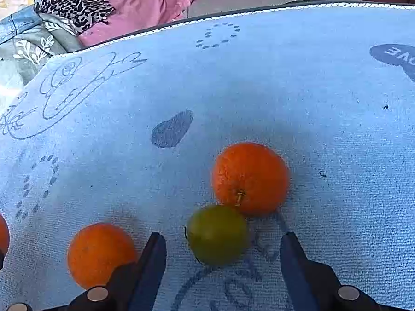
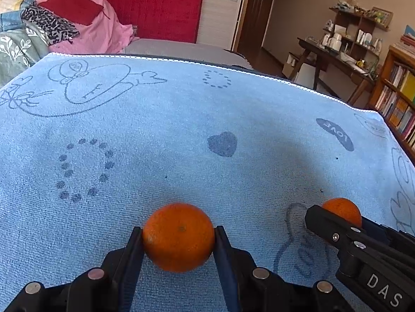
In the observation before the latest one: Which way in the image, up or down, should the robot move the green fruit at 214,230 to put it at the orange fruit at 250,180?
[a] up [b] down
[a]
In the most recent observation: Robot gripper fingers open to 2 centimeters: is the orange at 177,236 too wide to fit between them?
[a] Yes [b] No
[a]
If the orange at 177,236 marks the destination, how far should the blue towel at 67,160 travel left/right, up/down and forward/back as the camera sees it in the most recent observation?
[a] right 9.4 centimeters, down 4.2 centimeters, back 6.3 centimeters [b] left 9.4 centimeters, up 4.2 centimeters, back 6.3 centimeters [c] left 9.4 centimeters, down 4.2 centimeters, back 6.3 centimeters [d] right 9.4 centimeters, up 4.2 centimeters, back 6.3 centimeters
[a]
